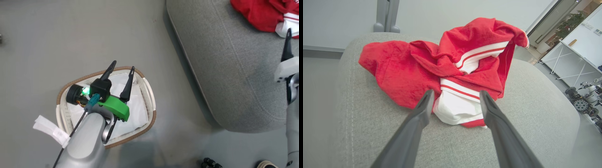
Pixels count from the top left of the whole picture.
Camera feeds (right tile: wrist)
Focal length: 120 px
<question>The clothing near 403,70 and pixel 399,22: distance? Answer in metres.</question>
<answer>0.487 m.</answer>
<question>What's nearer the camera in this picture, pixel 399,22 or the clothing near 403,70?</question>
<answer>The clothing near 403,70.</answer>
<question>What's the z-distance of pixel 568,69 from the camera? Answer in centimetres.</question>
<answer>276.0 cm.</answer>
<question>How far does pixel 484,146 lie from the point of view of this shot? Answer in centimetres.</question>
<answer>18.9 cm.</answer>
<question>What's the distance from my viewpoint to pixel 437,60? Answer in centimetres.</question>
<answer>16.3 cm.</answer>
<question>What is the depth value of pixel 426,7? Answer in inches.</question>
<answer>20.5 in.</answer>
